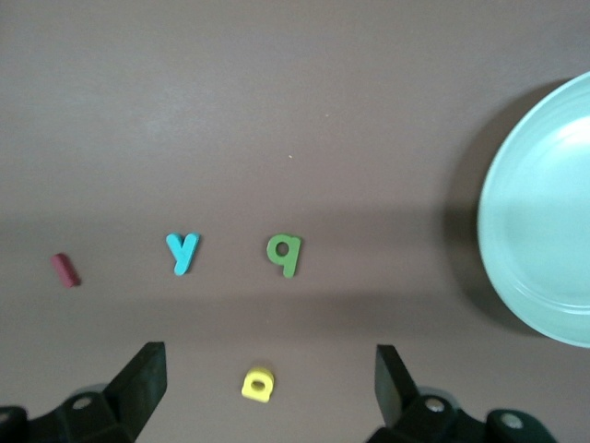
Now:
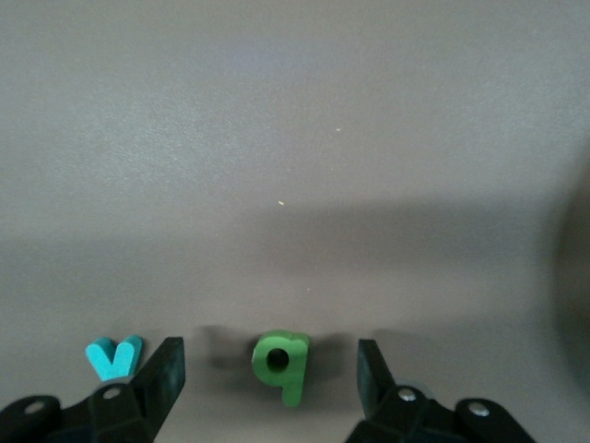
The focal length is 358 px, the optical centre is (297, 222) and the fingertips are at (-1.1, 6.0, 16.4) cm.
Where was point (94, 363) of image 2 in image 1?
[171, 246]
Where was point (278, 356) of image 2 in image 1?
[282, 245]
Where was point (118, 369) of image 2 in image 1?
[186, 250]
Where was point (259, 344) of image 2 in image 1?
[271, 239]
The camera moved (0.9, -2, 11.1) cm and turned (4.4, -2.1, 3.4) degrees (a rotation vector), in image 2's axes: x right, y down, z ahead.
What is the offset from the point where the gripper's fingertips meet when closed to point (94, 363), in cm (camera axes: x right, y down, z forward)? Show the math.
Same point in image 1: (171, 246)
Lens distortion: small
Without the rotation = (171, 246) rotated by (-4.4, 2.1, -3.4) degrees = (187, 280)
Shift in x = 187 - 94 = 93 px
Pixels from centre = 187 - 297 = -110 px
Depth = (focal length * move right - pixels from centre * move ahead) / shift = (358 * 0.9 - (-110) * 11.1) / 93 = (322.2 - (-1221)) / 93 = 1543.2 / 93 = 16.6 cm
Right of the camera = (x - centre x) * depth / focal length = (94 - 297) * 16.6 / 358 = -9.4 cm
Down from the camera = (y - centre y) * depth / focal length = (363 - 222) * 16.6 / 358 = 6.5 cm
From the fingertips = (right, down, depth) - fingertips = (-9.4, 6.5, 16.6) - (-1.1, 6.0, 16.4) = (-8.3, 0.5, 0.2) cm
Between the fingers? no
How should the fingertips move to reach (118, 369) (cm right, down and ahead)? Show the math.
Same point in image 1: (186, 250)
Lens distortion: small
Without the rotation = (186, 250) rotated by (-4.4, 2.1, -3.4) degrees = (202, 284)
Shift in y = 284 - 369 = -85 px
Pixels from centre = 284 - 222 = 62 px
Depth = (focal length * move down - pixels from centre * move ahead) / shift = (358 * (-2) - 62 * 11.1) / (-85) = (-716 - 688.2) / (-85) = -1404.2 / (-85) = 16.5 cm
Right of the camera = (x - centre x) * depth / focal length = (118 - 297) * 16.5 / 358 = -8.2 cm
Down from the camera = (y - centre y) * depth / focal length = (369 - 222) * 16.5 / 358 = 6.8 cm
From the fingertips = (right, down, depth) - fingertips = (-8.2, 6.8, 16.5) - (-1.1, 6.0, 16.4) = (-7.1, 0.8, 0.1) cm
Between the fingers? no
